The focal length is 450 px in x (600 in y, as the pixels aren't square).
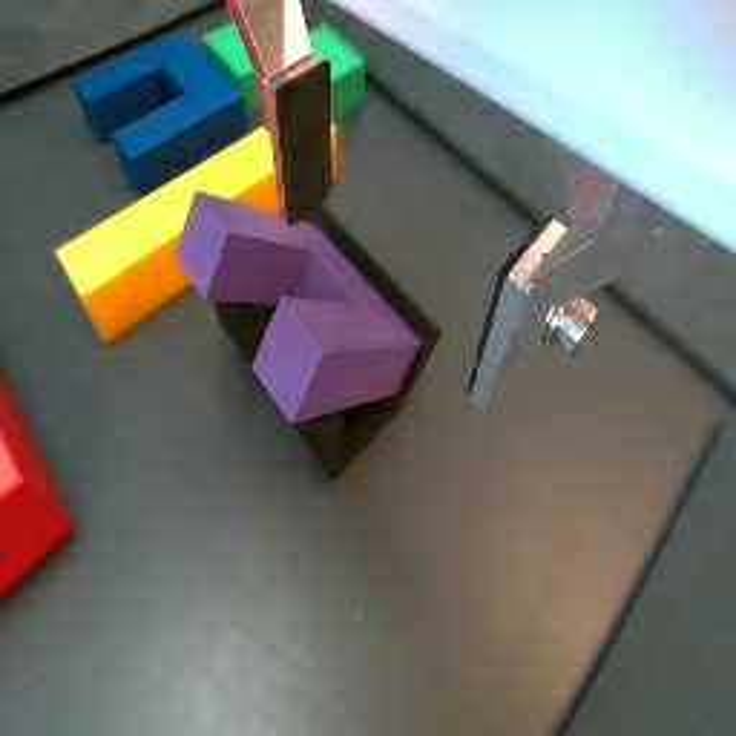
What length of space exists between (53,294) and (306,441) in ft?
0.650

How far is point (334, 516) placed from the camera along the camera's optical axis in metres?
0.254

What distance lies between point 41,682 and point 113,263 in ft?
0.567

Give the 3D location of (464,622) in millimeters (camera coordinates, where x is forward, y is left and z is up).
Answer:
(234, -55, -98)

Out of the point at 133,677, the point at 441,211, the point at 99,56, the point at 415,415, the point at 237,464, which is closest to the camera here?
the point at 133,677

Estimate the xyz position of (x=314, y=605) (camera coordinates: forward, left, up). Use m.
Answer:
(0.233, 0.023, -0.091)

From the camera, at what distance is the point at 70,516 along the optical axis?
245 mm

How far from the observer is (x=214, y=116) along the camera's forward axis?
1.176ft

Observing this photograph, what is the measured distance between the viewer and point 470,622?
234 mm

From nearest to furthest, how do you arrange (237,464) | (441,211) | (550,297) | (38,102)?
1. (550,297)
2. (237,464)
3. (441,211)
4. (38,102)

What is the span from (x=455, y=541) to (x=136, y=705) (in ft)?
0.560

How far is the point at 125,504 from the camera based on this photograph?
25.0 cm

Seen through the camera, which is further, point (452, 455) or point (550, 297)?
point (452, 455)

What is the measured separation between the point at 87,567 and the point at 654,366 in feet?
1.200

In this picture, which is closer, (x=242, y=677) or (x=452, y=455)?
(x=242, y=677)

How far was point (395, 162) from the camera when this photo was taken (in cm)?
38.8

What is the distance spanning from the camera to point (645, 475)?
27.5cm

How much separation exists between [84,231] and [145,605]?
0.728 feet

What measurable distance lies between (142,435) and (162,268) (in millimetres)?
83

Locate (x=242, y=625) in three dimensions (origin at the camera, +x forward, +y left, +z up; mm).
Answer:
(228, 59, -97)

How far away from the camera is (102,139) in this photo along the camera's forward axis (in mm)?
375

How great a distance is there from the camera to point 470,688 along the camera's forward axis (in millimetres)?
221

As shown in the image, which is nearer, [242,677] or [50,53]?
[242,677]
